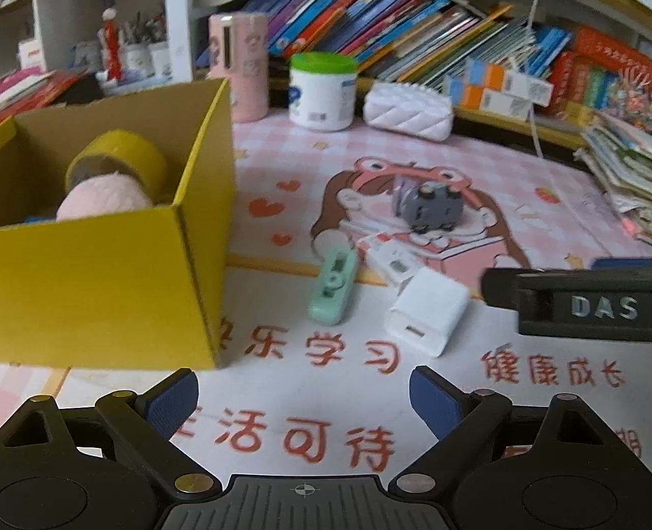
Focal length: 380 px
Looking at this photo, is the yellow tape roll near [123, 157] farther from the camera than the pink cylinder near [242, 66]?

No

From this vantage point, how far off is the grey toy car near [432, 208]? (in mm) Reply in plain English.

335mm from the camera.

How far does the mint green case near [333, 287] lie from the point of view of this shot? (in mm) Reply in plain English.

The depth is 263mm.

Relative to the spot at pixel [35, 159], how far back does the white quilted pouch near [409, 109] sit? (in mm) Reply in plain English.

by 185mm

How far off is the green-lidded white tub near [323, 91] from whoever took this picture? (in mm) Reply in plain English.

Approximately 469mm.

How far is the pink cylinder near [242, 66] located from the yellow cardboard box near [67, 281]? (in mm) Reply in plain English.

They're about 426mm apart.

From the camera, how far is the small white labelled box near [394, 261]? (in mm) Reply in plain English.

Roughly 292mm from the viewpoint.

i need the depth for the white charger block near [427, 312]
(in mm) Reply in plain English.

Depth: 242mm.

